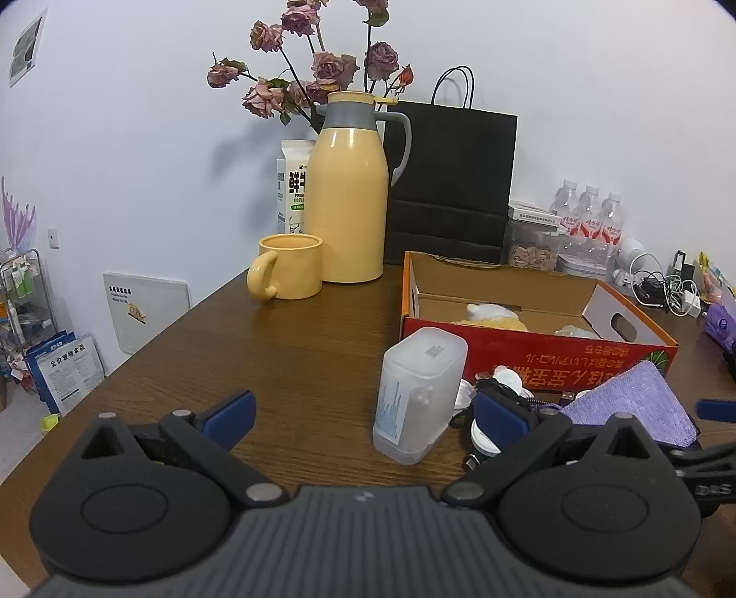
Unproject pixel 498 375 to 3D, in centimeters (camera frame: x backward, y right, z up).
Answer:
(-27.4, 11.4, -5.8)

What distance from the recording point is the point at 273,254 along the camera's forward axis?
0.452 meters

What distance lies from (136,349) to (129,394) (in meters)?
1.031

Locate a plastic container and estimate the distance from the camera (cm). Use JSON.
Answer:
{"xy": [419, 396], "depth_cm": 20.7}

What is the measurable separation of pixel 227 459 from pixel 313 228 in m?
0.493

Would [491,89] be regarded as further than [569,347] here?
Yes

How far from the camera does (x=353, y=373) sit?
0.337 m

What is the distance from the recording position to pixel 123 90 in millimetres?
711

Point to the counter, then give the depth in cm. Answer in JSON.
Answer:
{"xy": [295, 350], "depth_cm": 36.9}

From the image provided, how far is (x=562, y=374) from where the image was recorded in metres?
0.295

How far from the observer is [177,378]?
300mm

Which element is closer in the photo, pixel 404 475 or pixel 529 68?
pixel 404 475

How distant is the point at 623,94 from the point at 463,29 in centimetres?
41.7

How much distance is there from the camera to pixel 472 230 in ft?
2.063

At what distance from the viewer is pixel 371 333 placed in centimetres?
41.4

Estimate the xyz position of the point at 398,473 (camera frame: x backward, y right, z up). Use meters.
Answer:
(-0.224, 0.024, -0.118)

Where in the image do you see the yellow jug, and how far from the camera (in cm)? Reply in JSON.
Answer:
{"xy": [347, 203], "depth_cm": 50.8}

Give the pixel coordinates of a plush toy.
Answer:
(492, 315)

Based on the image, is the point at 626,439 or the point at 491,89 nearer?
the point at 626,439

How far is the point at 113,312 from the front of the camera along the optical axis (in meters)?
1.034

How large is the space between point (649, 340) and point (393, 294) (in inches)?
15.02
